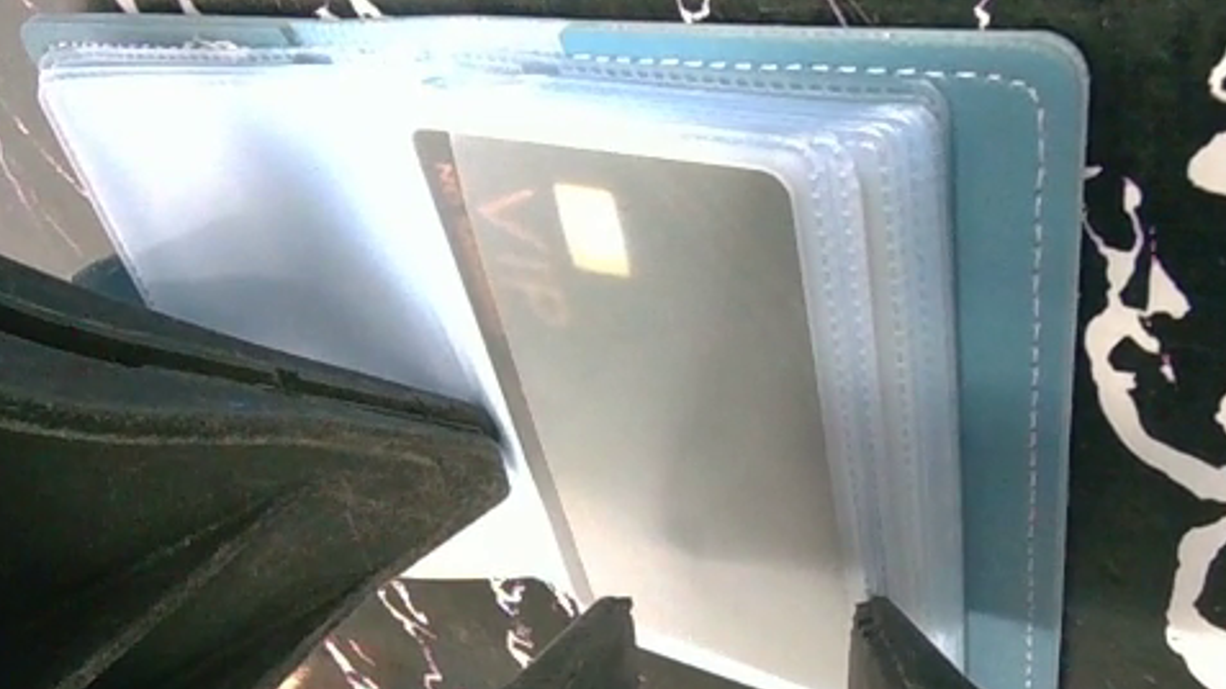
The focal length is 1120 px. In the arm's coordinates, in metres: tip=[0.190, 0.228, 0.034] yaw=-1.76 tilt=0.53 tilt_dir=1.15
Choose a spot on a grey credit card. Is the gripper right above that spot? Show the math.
Grey credit card: pixel (677, 415)
Where the gripper would land: (770, 574)
Error right in the picture ≈ -0.014 m
Error up in the picture ≈ 0.023 m
Picture right, in the arm's axes = (cos(yaw), sin(yaw)) = (cos(-1.76), sin(-1.76)) = (-0.188, -0.982)
Picture up, in the arm's axes = (-sin(yaw), cos(yaw)) = (0.982, -0.188)
Move = error right × picture right + error up × picture up = -0.014 × (-0.188, -0.982) + 0.023 × (0.982, -0.188) = (0.025, 0.009) m
Target = tip + move = (0.190, 0.228) + (0.025, 0.009) = (0.215, 0.237) m
Distance to move = √(0.025² + 0.009²) = 0.027 m
Lined up (within 0.02 m)? 0.027 ≥ 0.02, so no
